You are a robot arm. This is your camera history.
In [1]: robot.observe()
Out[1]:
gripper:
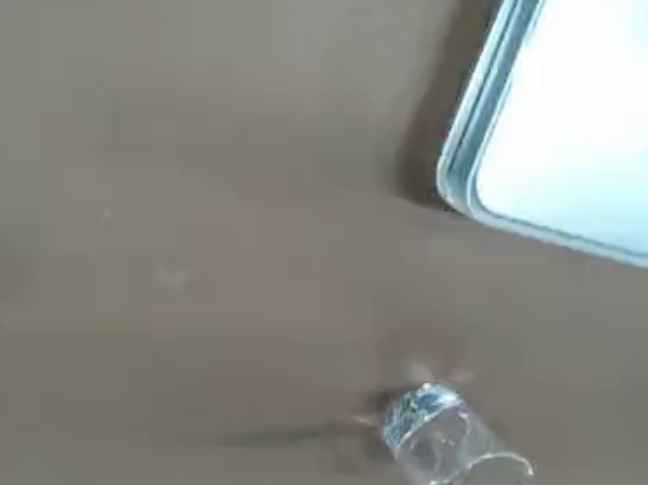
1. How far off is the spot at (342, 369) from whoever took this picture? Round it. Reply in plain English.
Its depth is about 37 cm.
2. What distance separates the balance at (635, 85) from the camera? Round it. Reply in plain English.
About 32 cm from the camera.
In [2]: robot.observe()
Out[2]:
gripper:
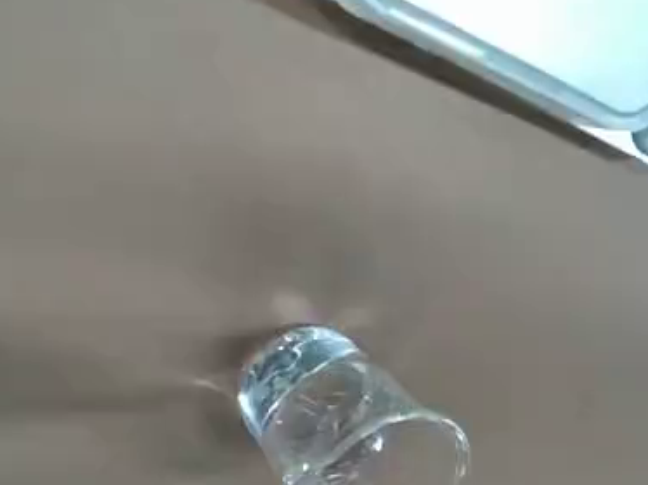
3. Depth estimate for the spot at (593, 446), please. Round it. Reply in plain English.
Estimated at 37 cm.
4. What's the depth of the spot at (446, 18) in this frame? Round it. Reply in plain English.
That's 20 cm.
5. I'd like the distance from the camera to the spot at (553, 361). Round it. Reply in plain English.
Roughly 33 cm.
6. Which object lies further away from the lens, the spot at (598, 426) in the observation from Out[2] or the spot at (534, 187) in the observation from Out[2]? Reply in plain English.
Looks like the spot at (598, 426) in the observation from Out[2].
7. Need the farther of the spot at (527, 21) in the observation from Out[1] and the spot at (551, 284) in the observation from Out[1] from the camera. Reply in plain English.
The spot at (551, 284) in the observation from Out[1] is further.
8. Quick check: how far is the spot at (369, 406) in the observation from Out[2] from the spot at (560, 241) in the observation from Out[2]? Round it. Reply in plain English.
~13 cm
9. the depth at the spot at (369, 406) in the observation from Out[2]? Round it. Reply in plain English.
I'd say 22 cm.
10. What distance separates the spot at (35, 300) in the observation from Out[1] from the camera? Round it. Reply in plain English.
Looks like 30 cm.
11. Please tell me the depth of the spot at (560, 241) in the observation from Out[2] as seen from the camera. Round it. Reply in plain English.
The camera is 30 cm from the spot at (560, 241) in the observation from Out[2].
